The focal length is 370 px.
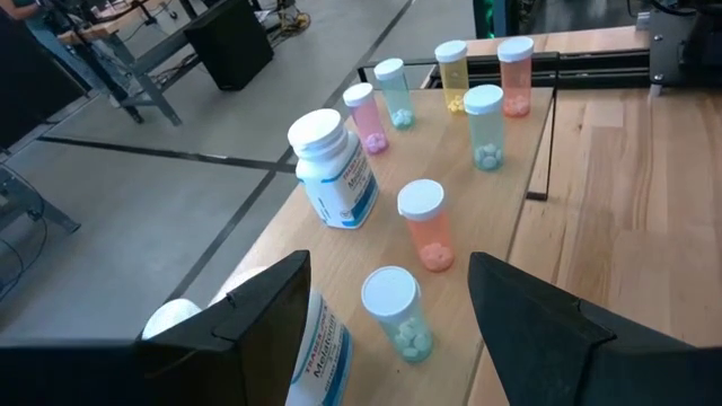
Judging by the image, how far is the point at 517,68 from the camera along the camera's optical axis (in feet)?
0.947

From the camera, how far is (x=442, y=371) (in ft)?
0.640

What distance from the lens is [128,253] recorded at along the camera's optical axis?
2.026 meters

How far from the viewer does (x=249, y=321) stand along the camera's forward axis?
0.210 feet

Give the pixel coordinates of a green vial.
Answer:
(397, 316)

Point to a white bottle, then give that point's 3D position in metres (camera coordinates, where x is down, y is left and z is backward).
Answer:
[314, 352], at (0.069, 0.023, -0.173)

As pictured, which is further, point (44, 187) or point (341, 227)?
point (44, 187)

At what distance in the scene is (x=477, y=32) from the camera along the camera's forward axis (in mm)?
2039

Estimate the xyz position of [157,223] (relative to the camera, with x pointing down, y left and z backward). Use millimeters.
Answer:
(106, 1216, -2144)

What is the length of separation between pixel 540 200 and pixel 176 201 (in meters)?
2.269

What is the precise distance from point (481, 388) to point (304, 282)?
0.287 m

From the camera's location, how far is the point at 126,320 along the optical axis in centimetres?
167.2

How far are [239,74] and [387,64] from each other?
310.1cm

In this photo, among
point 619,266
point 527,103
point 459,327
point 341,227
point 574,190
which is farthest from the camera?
point 574,190

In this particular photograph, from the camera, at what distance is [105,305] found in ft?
5.868

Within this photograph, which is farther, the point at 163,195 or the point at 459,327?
the point at 163,195

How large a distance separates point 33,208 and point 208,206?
125.6cm

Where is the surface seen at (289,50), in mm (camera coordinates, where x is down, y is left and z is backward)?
(-1452, 689, -3392)

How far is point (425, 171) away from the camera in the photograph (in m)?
0.305
